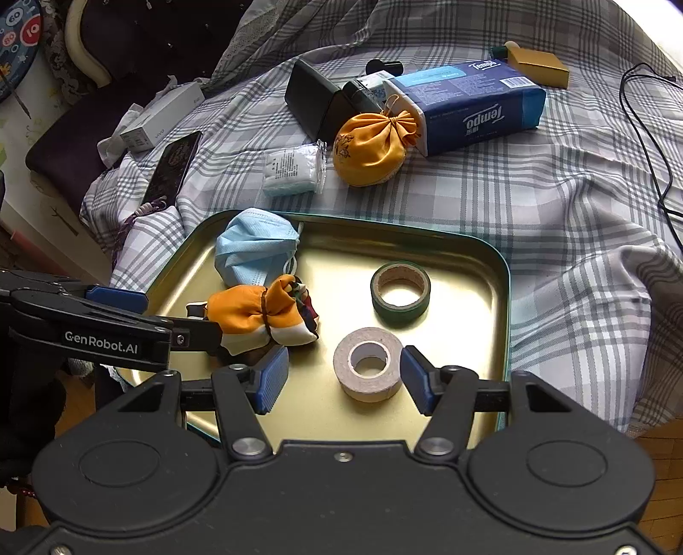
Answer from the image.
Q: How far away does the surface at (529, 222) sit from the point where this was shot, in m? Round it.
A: 0.24 meters
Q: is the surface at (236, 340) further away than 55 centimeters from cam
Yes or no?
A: no
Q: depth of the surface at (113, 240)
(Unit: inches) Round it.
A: 19 inches
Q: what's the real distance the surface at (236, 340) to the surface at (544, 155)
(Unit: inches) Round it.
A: 13 inches
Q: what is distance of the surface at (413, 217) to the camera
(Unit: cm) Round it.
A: 28 centimeters
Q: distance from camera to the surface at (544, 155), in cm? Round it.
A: 27 centimeters
